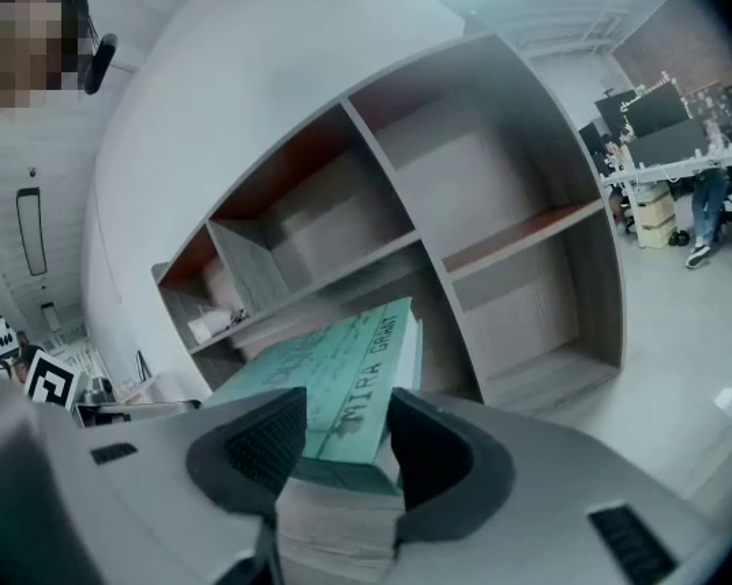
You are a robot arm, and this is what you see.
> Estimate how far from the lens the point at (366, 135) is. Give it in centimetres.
21.8 centimetres
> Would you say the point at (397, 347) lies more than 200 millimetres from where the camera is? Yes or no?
No
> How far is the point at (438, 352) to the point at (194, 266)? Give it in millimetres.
643 millimetres
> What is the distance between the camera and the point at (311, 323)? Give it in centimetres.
45.5 centimetres
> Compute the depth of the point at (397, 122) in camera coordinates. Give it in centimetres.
30.8 centimetres
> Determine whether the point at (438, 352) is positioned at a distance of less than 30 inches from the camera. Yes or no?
Yes
